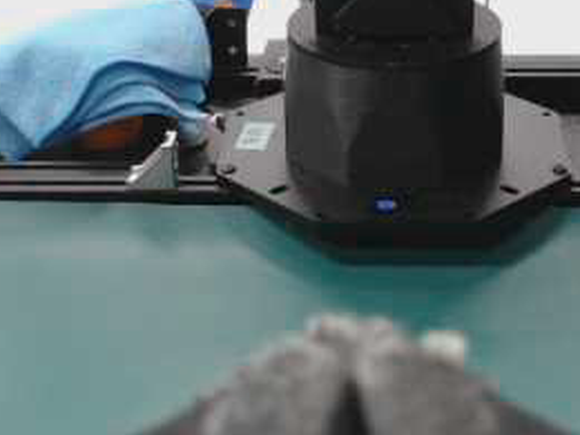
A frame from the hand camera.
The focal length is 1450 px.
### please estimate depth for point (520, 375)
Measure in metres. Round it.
0.66

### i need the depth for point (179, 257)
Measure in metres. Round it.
0.77

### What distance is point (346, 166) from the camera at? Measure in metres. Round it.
0.77

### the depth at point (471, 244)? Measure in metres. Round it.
0.77

